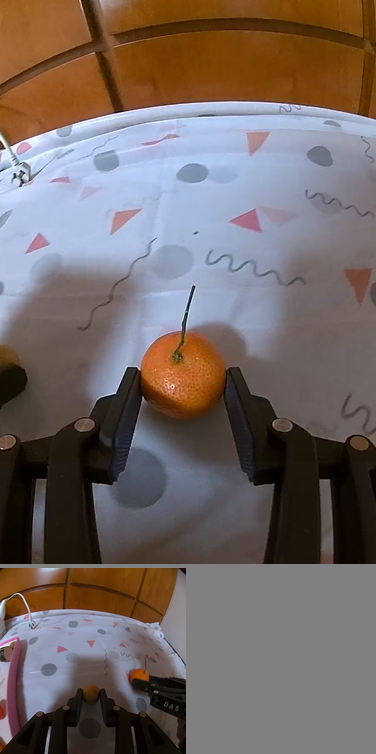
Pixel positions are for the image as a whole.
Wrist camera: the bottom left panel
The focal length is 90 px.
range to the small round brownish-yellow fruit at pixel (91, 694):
10.2 cm
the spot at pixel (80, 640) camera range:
23.6 cm
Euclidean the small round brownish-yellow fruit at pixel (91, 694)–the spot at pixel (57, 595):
40.8 cm
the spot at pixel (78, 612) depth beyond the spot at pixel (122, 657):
14.1 cm
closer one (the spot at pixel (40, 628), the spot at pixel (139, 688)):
the spot at pixel (139, 688)
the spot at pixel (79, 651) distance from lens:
20.2 cm
